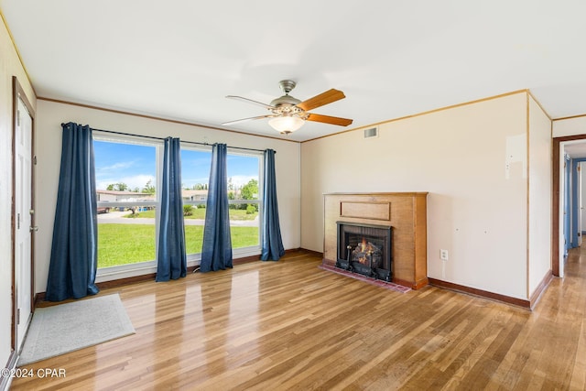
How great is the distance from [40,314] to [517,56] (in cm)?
519

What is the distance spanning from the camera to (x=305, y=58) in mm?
2363

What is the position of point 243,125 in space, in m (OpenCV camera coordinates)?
(-0.85, -1.19, 4.76)

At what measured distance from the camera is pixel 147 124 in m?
4.13

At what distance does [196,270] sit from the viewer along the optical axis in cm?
456

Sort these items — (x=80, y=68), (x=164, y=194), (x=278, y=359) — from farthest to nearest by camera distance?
(x=164, y=194), (x=80, y=68), (x=278, y=359)

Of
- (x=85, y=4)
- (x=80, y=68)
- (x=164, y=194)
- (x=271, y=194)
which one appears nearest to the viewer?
(x=85, y=4)

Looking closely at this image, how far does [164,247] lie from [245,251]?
5.12 ft

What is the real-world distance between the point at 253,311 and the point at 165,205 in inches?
84.8

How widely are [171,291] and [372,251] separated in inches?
114

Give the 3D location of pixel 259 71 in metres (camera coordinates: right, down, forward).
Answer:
(-0.31, -1.16, 2.62)

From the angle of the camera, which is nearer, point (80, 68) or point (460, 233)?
point (80, 68)

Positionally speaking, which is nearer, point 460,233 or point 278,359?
point 278,359

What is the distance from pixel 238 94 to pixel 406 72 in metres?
1.81

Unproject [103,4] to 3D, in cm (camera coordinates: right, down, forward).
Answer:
(-118, -119, 173)

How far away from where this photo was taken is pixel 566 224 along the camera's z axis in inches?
234

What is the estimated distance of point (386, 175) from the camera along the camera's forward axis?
4.48 meters

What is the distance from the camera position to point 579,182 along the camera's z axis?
6.44 meters

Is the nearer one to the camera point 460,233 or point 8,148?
point 8,148

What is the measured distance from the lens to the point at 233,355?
2.23m

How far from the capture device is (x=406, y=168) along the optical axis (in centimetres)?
420

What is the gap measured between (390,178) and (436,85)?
1.70m

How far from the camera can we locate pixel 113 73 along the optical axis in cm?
272
